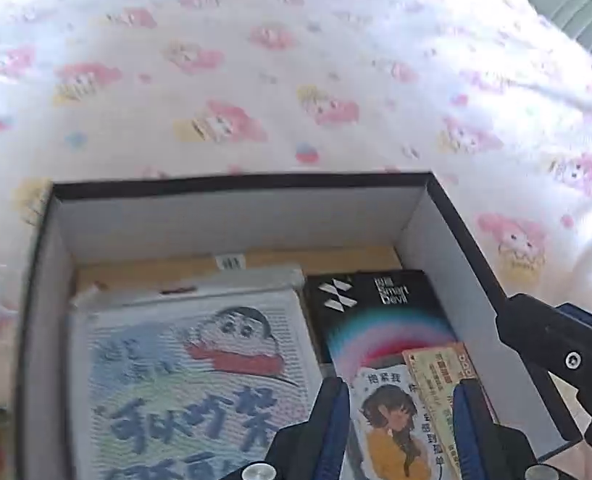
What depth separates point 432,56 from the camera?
79.2 cm

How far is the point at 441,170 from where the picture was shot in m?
0.574

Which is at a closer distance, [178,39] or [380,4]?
[178,39]

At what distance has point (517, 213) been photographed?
1.730 feet

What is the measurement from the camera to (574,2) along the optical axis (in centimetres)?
85.9

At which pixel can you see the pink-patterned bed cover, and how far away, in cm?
(256, 45), 70.1 cm

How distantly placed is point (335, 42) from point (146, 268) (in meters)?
0.618

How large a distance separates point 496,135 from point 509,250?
0.240m

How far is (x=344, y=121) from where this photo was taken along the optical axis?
23.90 inches

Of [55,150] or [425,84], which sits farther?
[425,84]

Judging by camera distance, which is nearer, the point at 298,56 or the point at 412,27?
the point at 298,56

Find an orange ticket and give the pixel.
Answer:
[438, 379]

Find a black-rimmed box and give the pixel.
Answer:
(242, 187)

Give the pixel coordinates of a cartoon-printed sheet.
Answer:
[184, 379]

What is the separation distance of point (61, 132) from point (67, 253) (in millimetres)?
234

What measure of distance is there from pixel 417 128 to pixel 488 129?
124mm

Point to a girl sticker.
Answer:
(394, 444)

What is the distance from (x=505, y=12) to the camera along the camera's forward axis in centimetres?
95.6

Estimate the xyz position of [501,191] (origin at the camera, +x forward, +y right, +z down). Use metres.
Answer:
(0.555, 0.274, -0.070)

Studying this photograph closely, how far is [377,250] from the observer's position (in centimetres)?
39.8

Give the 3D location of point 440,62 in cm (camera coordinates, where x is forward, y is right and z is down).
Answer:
(77.4, 25.9, -34.6)

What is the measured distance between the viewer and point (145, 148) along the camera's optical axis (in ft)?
1.604
